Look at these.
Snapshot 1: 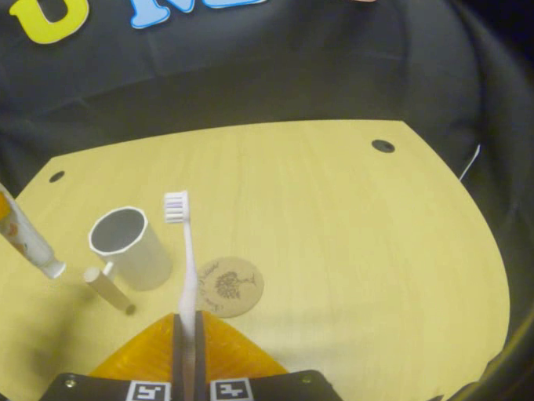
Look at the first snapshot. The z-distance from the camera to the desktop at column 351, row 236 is 35.2 cm.
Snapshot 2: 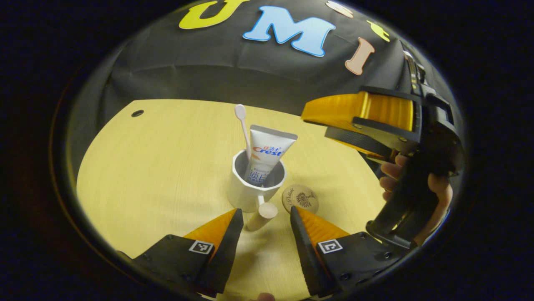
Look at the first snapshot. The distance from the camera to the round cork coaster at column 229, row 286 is 28.8 cm.
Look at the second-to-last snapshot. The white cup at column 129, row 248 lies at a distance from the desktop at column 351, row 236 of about 29.2 cm.
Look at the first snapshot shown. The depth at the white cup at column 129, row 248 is 22.0 cm.
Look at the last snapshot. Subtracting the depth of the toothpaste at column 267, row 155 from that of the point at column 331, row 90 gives 39.0 cm.
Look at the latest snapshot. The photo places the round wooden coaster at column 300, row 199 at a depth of 28.5 cm.
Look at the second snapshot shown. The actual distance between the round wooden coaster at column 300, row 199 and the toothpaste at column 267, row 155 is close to 19.1 cm.
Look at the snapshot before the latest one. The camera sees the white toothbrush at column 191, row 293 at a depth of 13.7 cm.
